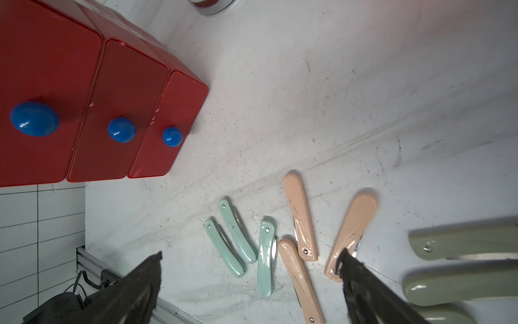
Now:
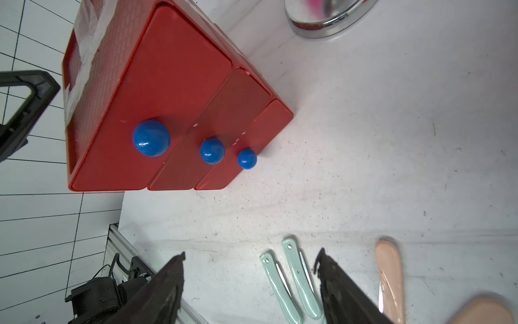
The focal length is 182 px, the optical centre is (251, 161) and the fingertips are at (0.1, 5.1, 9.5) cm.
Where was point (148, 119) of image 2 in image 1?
[25, 101]
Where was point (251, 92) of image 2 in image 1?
[138, 64]
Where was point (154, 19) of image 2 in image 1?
out of view
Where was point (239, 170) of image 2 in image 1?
[175, 152]
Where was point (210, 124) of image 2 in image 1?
[110, 103]
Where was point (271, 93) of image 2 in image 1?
[168, 65]
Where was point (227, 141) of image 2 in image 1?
[140, 120]
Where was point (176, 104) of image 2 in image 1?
[54, 83]
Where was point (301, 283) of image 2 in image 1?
[236, 235]
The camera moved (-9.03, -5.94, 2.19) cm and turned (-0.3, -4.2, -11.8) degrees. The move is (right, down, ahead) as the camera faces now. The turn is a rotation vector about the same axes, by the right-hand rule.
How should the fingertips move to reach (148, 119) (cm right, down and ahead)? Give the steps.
Match in image 1: (25, 101)
Lens distortion: small
With the camera's turn undone = (25, 101) rotated by (0.3, 4.2, 11.8) degrees = (71, 64)
Disparity in x = 71 - 148 = -77 px
Pixels from centre = 71 - 251 = -180 px
Depth = (focal length * move right - pixels from centre * move ahead) / disparity = (182 * (-9.03) - (-180) * 2.19) / (-77) = (-1643.46 - (-394.2)) / (-77) = -1249.26 / (-77) = 16.2 cm
Right of the camera ≈ -9.2 cm
Down from the camera ≈ -3.5 cm
From the fingertips = (right, down, depth) - fingertips = (-9.2, -3.5, 16.2) - (0.1, 5.1, 9.5) = (-9.3, -8.6, 6.7) cm
Between the fingers? no
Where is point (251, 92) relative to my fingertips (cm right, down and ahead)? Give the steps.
Match in image 1: (138, 64)
Lens distortion: small
With the camera's turn undone = (138, 64) rotated by (0.3, 4.2, 11.8) degrees = (176, 47)
Disparity in x = 176 - 251 = -75 px
Pixels from centre = 176 - 251 = -75 px
Depth = (focal length * move right - pixels from centre * move ahead) / disparity = (182 * (-9.03) - (-75) * 2.19) / (-75) = (-1643.46 - (-164.25)) / (-75) = -1479.21 / (-75) = 19.7 cm
Right of the camera ≈ -0.1 cm
Down from the camera ≈ -7.0 cm
From the fingertips = (right, down, depth) - fingertips = (-0.1, -7.0, 19.7) - (0.1, 5.1, 9.5) = (-0.2, -12.1, 10.2) cm
Between the fingers? no
